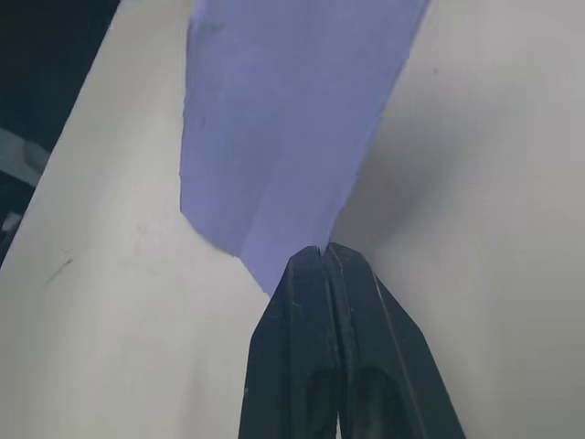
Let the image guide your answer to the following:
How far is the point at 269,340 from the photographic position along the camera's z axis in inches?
2.46

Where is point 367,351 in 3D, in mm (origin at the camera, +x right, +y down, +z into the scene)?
(13, 23, 61)

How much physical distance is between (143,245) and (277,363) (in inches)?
4.66

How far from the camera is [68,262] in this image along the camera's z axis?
0.555 feet

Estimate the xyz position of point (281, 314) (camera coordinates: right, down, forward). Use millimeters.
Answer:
(-2, 18, 66)

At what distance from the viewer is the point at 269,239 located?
125 millimetres

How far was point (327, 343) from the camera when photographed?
62 millimetres

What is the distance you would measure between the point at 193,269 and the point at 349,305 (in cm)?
9.2

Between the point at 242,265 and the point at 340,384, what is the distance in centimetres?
7.9

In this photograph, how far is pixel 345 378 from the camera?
60 mm

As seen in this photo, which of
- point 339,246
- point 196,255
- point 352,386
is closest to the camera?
point 352,386

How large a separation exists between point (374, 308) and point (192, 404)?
0.299ft

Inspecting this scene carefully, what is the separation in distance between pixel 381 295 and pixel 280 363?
0.03 meters

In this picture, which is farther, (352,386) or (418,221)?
(418,221)

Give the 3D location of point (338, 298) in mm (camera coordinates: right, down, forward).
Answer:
(9, 15, 68)

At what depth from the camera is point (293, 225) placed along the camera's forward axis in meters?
0.12

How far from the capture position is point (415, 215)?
0.12 meters

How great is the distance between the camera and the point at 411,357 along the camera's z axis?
61 millimetres

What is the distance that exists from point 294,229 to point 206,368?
0.199 feet

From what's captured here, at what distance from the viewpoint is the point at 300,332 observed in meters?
0.06

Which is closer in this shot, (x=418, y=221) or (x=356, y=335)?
(x=356, y=335)

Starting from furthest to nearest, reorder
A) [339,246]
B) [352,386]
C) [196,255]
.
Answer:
[196,255] → [339,246] → [352,386]

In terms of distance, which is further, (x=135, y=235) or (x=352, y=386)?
(x=135, y=235)
